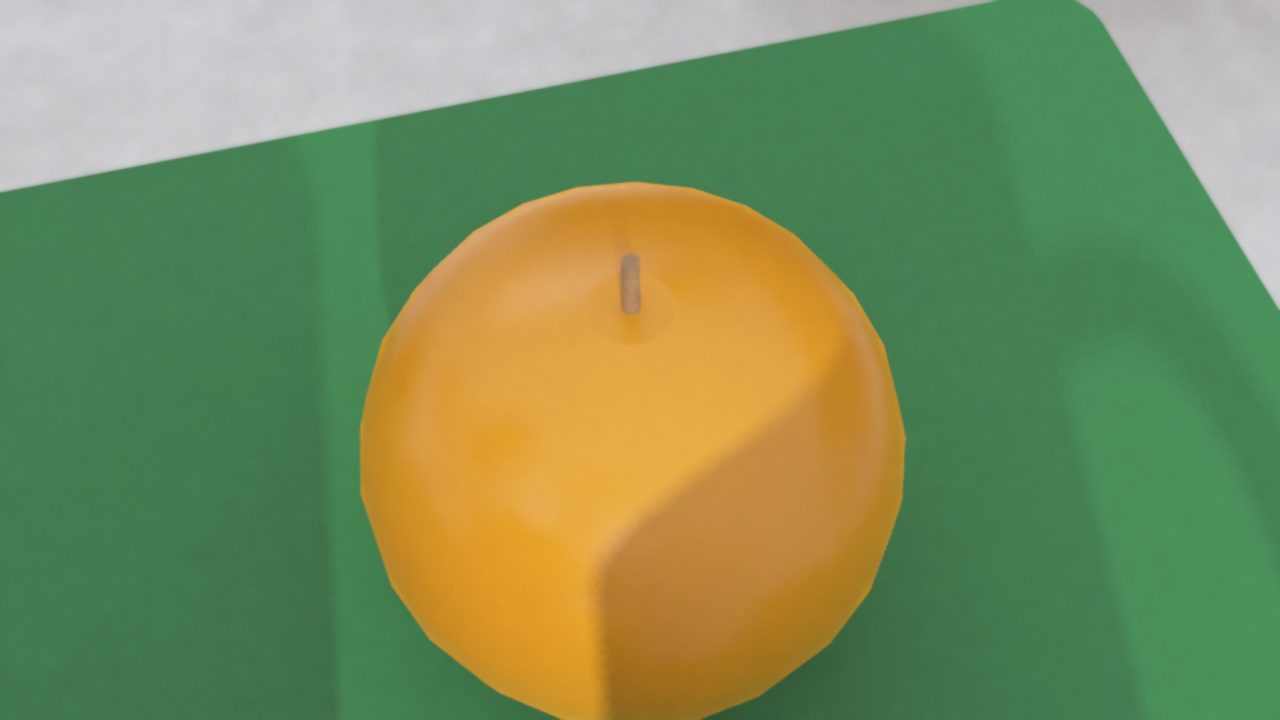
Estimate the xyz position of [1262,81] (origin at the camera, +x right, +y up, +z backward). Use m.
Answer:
(0.652, 0.292, -1.541)

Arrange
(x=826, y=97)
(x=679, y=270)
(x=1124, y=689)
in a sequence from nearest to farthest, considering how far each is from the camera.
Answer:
(x=679, y=270) < (x=1124, y=689) < (x=826, y=97)

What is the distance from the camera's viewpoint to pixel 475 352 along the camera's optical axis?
198mm

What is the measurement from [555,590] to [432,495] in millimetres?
21

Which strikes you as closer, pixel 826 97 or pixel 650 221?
pixel 650 221

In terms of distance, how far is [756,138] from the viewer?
0.32 metres

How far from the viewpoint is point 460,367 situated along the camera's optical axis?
0.20 metres

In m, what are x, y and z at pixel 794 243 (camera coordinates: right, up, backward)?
(0.023, 0.017, -0.218)

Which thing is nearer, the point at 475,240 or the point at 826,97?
the point at 475,240

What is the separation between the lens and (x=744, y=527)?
19.1 cm

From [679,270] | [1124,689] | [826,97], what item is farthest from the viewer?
[826,97]

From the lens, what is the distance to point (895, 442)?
21.2 cm

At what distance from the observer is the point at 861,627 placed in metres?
0.25

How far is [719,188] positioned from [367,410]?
0.12 meters

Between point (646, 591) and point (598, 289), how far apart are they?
41mm

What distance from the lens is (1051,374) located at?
282 mm

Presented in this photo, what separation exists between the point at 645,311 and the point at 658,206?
0.02 metres

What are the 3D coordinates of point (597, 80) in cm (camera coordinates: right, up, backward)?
(-0.9, 6.2, -32.4)

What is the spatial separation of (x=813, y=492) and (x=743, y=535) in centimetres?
1.2

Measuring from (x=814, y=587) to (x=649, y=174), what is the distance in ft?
0.43

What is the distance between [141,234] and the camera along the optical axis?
0.30 m

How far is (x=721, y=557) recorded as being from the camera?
191 mm

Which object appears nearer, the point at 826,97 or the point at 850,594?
the point at 850,594
